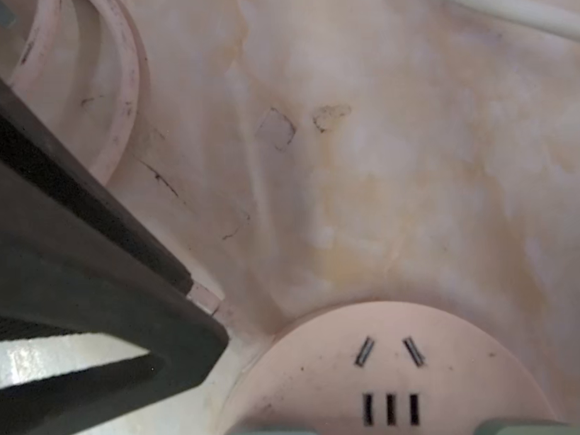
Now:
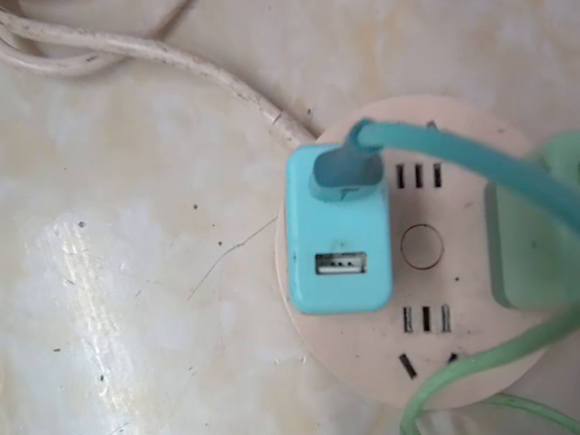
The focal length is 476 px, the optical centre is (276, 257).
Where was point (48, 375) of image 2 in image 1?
out of view
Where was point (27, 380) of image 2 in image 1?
out of view
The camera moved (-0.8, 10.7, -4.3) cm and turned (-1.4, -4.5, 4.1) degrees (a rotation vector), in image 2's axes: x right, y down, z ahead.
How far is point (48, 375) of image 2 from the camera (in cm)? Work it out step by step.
Same point in image 1: out of view, so can't triangulate
Depth by eye ≈ 19.2 cm
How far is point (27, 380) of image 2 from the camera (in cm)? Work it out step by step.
Same point in image 1: out of view, so can't triangulate
Depth by eye ≈ 19.2 cm
